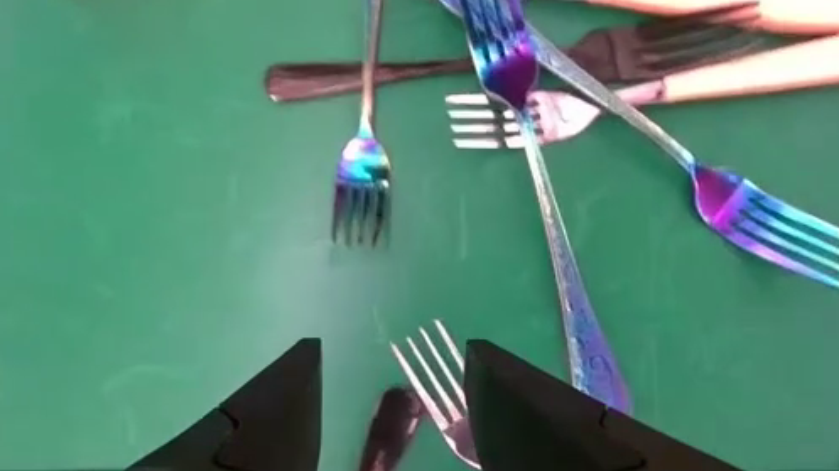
[request] Which one, the cream-handled fork seen at (828, 61) or the blue-teal fork seen at (497, 34), is not the rightmost of the two?
[reply] The blue-teal fork
[request] Suppose a straight sweep across the picture passes the blue-teal fork seen at (497, 34) and then the cream-handled fork seen at (828, 61). Does it end on the right or left side?
[reply] Right
